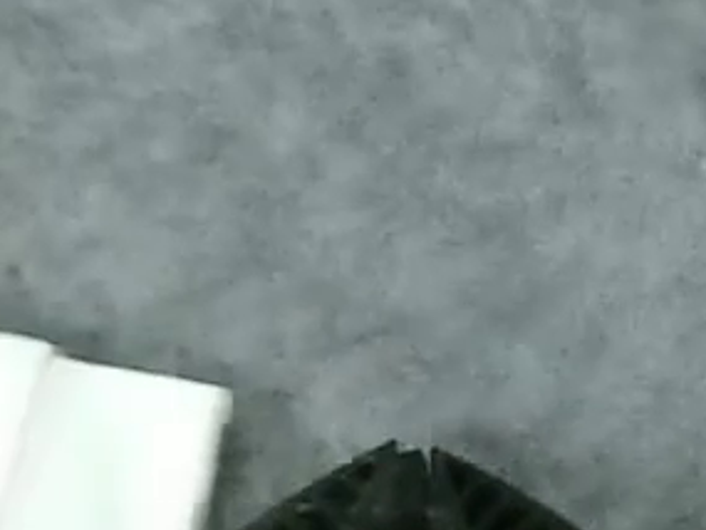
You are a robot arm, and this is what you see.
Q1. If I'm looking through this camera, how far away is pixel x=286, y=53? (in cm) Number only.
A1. 13.2

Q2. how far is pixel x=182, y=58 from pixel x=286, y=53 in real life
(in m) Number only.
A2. 0.012

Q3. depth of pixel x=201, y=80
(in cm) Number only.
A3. 13.2

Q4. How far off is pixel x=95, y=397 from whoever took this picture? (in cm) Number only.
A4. 13.2

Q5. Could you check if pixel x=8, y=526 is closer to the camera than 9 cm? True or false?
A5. False

